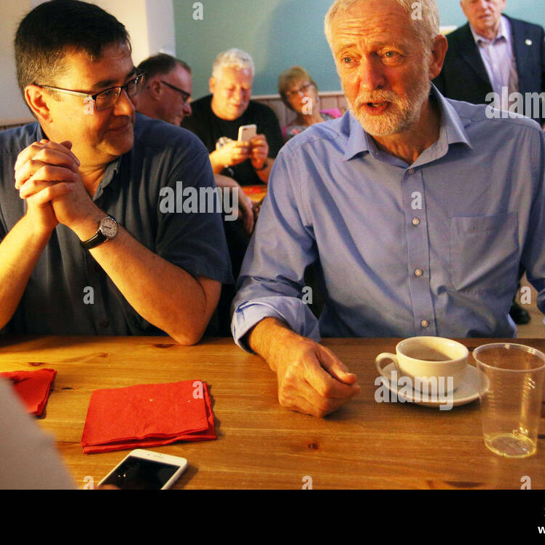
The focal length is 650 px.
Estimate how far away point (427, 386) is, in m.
1.04
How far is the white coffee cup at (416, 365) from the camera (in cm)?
106.0
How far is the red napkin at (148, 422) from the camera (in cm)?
103.3
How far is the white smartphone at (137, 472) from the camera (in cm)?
87.8
